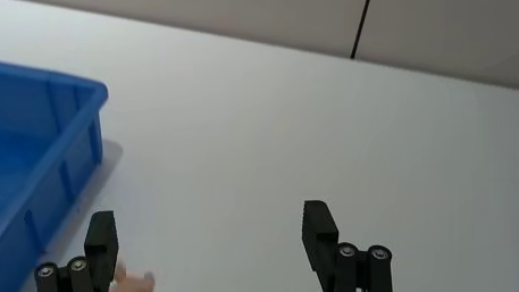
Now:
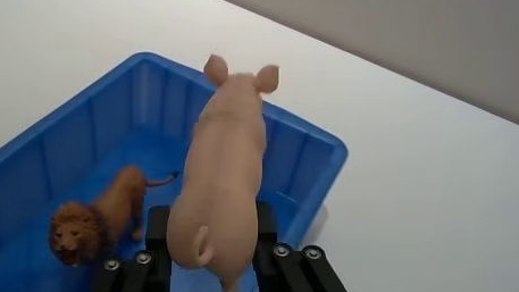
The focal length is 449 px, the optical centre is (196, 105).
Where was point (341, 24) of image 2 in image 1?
out of view
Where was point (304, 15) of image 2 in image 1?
out of view
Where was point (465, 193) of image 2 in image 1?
[242, 107]
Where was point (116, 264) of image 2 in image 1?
on the gripper
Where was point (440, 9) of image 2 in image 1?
out of view
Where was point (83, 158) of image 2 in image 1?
out of view
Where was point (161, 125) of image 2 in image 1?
out of view
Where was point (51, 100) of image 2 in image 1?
out of view
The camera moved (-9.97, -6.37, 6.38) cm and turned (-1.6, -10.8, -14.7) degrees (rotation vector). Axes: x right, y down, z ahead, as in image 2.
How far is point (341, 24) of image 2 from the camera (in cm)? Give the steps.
Match in image 1: out of view, so can't triangulate
Depth ≈ 52.8 cm
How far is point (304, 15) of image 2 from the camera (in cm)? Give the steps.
Match in image 1: out of view, so can't triangulate
Depth ≈ 54.8 cm
